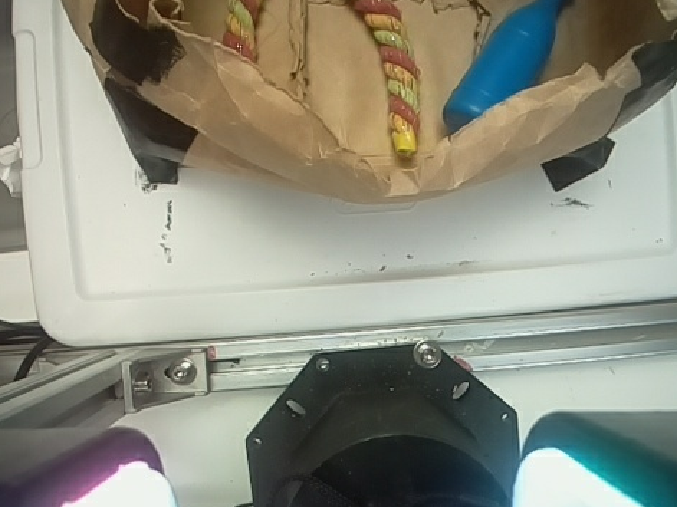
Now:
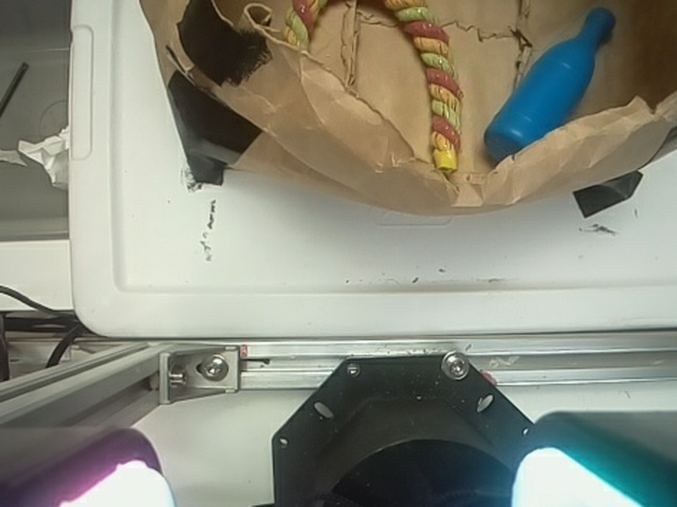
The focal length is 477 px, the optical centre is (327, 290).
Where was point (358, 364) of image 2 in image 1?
[328, 358]
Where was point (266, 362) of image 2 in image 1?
[236, 362]
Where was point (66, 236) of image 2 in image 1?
[25, 247]
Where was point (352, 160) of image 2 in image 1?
[282, 153]
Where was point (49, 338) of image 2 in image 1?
[20, 350]
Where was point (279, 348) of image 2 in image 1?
[247, 347]
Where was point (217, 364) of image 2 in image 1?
[185, 367]
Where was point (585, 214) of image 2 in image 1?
[556, 188]
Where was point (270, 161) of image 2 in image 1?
[215, 158]
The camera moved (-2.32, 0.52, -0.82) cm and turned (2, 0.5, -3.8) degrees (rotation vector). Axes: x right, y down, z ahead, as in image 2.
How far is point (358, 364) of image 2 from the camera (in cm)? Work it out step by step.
In image 1: (328, 358)
Lens distortion: small
With the camera's turn undone = (328, 358) rotated by (-2, -0.5, 3.8) degrees = (319, 375)
Parallax in x = 319 - 358 = -39 px
Pixels from centre = 319 - 327 = -8 px
Depth = (focal length * move right - pixels from centre * move ahead) / parallax = (477 * (-2.32) - (-8) * (-0.82)) / (-39) = (-1106.64 - 6.56) / (-39) = -1113.2 / (-39) = 28.5 cm
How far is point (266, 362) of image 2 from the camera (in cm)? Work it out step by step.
In image 1: (236, 362)
Lens distortion: small
With the camera's turn undone = (236, 362) rotated by (-2, -0.5, 3.8) degrees = (226, 373)
Parallax in x = 226 - 266 = -40 px
Pixels from centre = 226 - 327 = -101 px
Depth = (focal length * move right - pixels from centre * move ahead) / parallax = (477 * (-2.32) - (-101) * (-0.82)) / (-40) = (-1106.64 - 82.82) / (-40) = -1189.46 / (-40) = 29.7 cm
